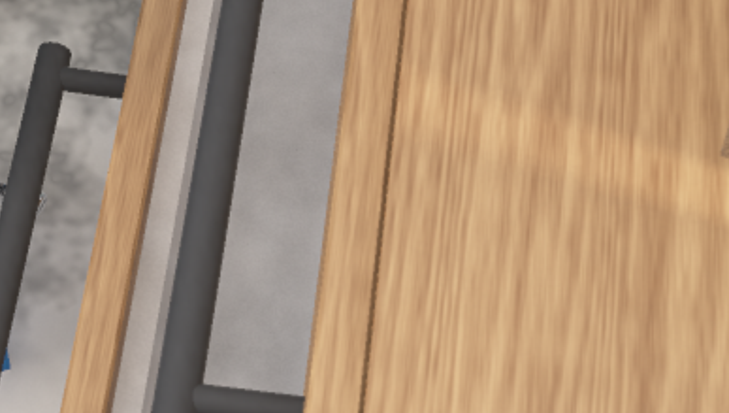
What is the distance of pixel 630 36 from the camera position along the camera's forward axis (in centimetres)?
42.2

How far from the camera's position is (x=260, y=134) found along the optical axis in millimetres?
626

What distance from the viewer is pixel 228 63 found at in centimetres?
46.4

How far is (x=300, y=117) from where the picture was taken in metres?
0.631

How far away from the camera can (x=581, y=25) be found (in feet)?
1.387

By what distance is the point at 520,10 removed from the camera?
1.388 ft
